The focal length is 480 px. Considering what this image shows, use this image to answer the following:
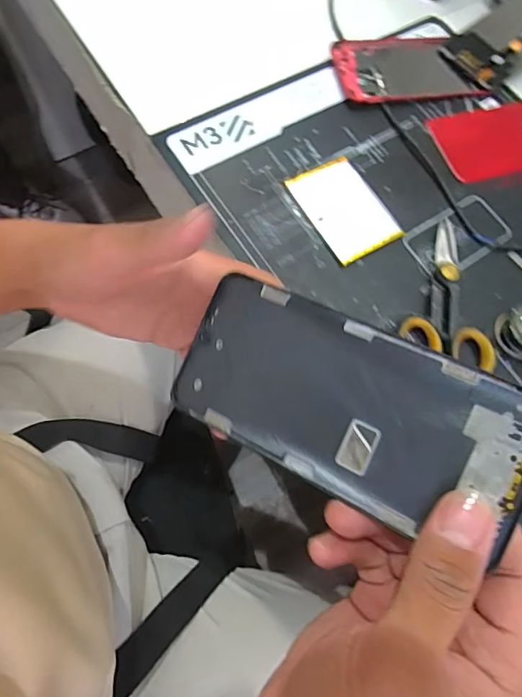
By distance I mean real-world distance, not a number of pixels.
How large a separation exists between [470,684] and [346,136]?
0.389 meters

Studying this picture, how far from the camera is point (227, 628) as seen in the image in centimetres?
46.5

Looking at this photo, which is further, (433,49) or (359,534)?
(433,49)

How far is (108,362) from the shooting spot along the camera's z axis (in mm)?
503

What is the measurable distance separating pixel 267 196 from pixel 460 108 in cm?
21.5

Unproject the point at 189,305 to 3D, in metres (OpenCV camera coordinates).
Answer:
(-0.041, -0.025, 0.270)

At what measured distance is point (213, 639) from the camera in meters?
0.452

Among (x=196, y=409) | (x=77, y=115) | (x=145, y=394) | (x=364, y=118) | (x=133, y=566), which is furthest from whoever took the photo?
(x=77, y=115)

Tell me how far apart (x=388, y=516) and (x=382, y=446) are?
0.028 m

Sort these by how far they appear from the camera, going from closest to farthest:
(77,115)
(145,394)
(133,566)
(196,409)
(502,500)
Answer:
1. (502,500)
2. (196,409)
3. (133,566)
4. (145,394)
5. (77,115)

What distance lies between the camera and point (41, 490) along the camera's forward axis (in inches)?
12.75

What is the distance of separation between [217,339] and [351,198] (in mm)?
221

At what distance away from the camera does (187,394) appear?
0.232m

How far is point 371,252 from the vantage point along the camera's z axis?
37.5cm

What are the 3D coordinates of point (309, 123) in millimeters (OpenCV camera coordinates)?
(43, -202, 415)

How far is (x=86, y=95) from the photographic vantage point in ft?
1.665

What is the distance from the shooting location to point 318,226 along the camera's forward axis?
1.246 ft

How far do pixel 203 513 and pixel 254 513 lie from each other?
1.617 ft

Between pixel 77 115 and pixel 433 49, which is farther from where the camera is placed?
pixel 77 115

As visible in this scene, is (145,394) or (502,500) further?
(145,394)

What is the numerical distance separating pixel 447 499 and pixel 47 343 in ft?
1.420

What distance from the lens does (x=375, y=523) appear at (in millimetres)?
204

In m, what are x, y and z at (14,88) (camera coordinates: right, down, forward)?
(-0.583, -0.616, 1.071)
